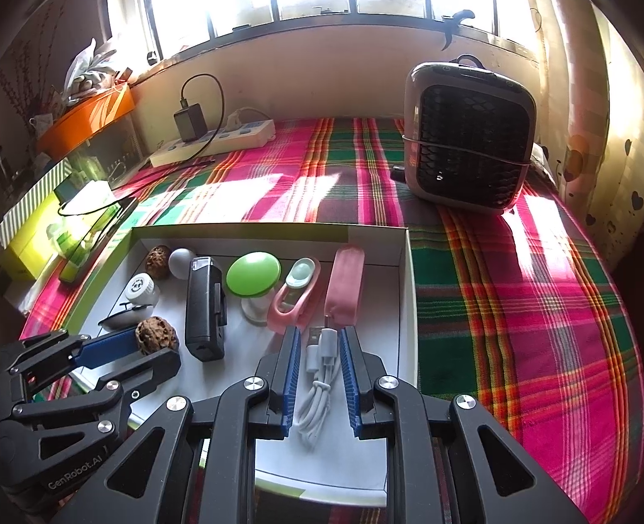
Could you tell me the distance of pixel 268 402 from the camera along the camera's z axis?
0.237 feet

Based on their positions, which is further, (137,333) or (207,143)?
(207,143)

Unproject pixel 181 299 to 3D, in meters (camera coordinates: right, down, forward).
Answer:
(-0.108, 0.028, 0.174)

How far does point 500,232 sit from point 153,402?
30.7cm

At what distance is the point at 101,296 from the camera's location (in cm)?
15.9

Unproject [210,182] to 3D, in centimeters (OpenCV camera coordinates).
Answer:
(-14.7, -10.6, 30.3)

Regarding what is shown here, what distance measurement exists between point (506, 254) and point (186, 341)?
24.3cm

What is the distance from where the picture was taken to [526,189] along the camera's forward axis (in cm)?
24.5

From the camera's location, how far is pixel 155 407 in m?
0.12

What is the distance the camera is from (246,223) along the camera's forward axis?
0.559ft

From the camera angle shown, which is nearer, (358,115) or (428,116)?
(428,116)

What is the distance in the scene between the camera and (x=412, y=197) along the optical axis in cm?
23.5

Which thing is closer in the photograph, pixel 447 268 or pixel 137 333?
pixel 137 333

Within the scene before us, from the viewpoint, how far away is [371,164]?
0.29 metres

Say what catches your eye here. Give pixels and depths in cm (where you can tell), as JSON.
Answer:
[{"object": "coiled white cable", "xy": [319, 385]}, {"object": "small fan heater", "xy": [468, 144], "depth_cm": 16.5}]

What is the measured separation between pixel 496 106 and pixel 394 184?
0.446 ft

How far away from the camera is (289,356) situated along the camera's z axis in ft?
0.31

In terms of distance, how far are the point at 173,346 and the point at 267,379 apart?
90mm
